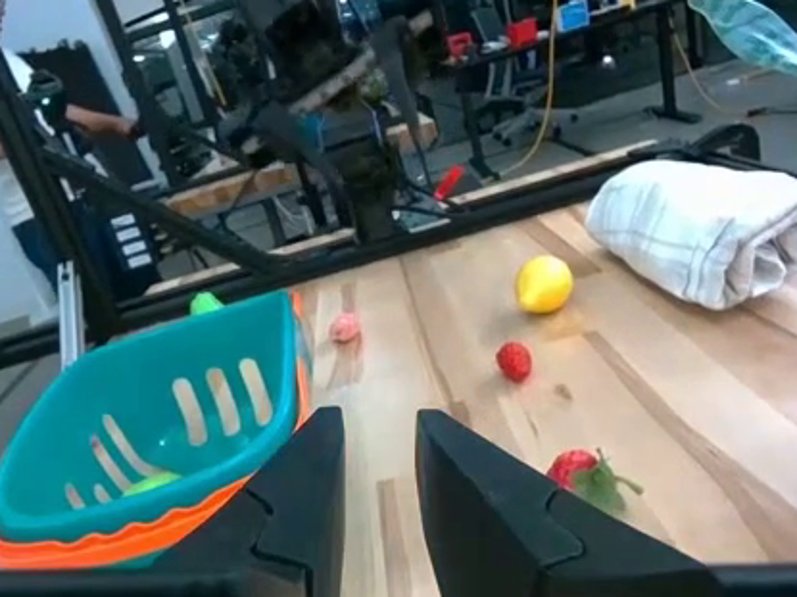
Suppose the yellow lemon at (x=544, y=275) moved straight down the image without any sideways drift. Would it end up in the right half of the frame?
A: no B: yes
B: yes
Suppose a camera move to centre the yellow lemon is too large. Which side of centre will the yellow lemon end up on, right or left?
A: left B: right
A: left
